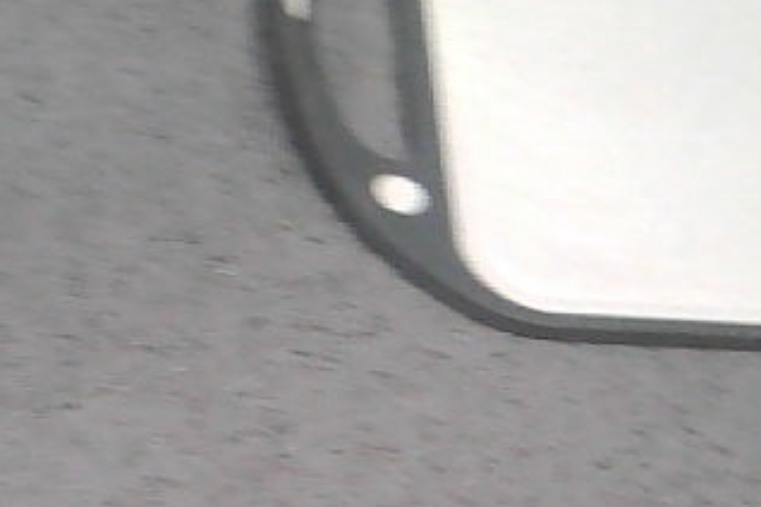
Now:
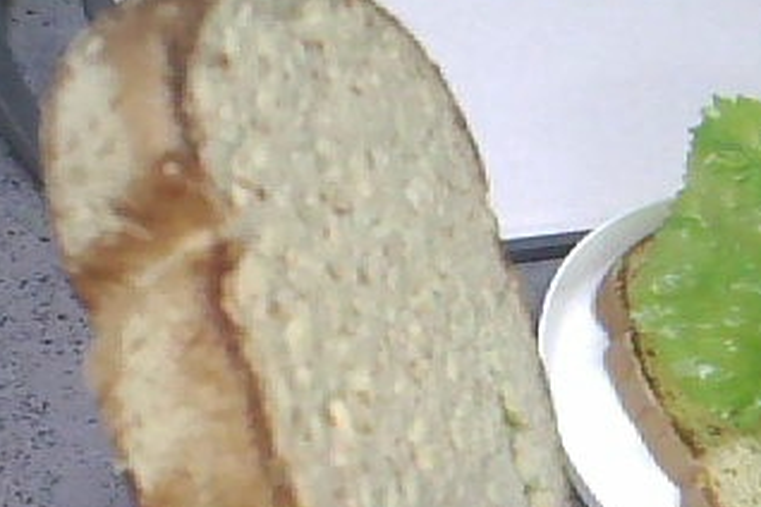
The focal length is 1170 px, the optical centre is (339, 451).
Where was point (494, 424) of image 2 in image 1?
out of view
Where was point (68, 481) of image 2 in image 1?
out of view
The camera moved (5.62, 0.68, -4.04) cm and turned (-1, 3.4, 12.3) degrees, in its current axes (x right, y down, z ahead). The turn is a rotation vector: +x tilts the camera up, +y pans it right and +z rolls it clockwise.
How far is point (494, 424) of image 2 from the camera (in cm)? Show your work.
In image 1: out of view, so can't triangulate
Depth ≈ 17.2 cm
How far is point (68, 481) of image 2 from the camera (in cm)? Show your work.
In image 1: out of view, so can't triangulate
Depth ≈ 35.0 cm
